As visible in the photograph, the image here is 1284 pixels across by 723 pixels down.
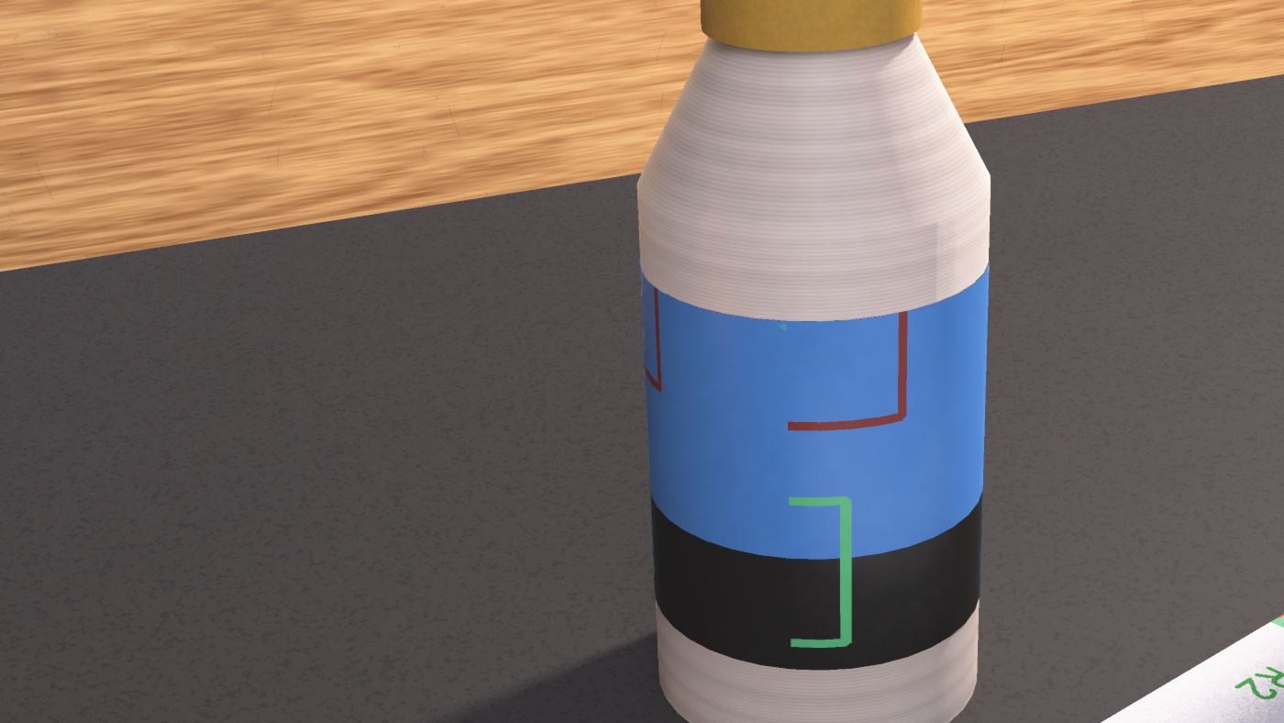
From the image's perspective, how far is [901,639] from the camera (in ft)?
0.938

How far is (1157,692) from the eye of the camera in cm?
27.6

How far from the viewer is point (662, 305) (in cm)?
27.7

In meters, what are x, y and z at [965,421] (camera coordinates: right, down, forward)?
(0.045, 0.008, 0.281)

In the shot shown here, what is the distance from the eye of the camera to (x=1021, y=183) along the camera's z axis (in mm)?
525

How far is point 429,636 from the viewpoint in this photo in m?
0.328

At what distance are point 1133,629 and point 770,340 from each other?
0.093m

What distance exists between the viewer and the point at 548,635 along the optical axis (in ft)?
1.071

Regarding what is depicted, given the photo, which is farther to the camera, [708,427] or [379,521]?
[379,521]

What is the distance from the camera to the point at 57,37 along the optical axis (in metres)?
0.787

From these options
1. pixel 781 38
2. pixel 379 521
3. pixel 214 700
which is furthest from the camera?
pixel 379 521

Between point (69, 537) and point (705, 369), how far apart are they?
5.84 inches

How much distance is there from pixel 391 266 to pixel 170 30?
1.166 feet

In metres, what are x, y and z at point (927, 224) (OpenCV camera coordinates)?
(0.037, -0.018, 0.263)

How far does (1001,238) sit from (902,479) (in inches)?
8.80

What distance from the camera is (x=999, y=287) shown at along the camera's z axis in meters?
0.459

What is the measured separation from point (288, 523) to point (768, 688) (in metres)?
0.115

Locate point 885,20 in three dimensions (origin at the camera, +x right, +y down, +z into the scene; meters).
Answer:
(0.032, -0.044, 0.261)

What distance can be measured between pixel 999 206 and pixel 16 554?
263 mm

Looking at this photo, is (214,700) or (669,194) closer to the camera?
(669,194)

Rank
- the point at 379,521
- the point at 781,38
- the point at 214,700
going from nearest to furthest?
the point at 781,38 → the point at 214,700 → the point at 379,521

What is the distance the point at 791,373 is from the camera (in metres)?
0.268
